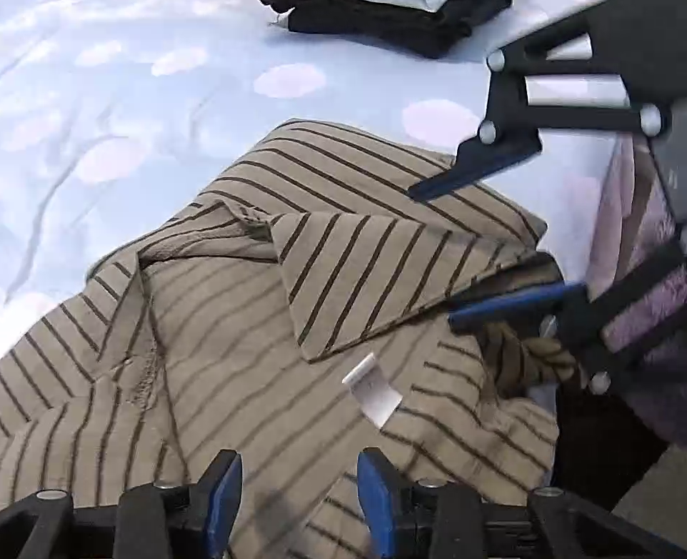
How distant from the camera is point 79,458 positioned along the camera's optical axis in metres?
0.18

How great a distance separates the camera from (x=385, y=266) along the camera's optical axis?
8.99 inches

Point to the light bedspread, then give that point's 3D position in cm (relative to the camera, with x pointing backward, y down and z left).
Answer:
(13,144), at (-46.3, -14.8, 33.5)

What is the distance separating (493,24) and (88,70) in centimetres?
49.2

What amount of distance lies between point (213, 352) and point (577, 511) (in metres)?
0.17

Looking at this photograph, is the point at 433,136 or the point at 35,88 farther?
the point at 35,88

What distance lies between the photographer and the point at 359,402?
0.20 metres

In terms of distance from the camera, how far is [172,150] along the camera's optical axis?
1.374 ft

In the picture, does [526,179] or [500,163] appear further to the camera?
[526,179]

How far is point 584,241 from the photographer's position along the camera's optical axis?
1.130 feet

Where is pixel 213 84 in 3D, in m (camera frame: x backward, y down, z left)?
(-0.496, -0.196, 0.125)

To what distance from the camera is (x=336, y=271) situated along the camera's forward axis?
0.751 feet

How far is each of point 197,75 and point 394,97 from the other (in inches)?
8.20

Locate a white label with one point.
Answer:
(372, 388)

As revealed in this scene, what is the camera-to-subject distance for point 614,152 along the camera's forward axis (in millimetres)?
424

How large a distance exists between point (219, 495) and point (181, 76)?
1.675 feet

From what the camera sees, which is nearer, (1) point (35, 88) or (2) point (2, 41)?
(1) point (35, 88)

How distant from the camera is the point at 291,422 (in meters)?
0.20

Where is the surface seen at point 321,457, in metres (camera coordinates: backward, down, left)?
(-0.185, 0.064, 0.008)
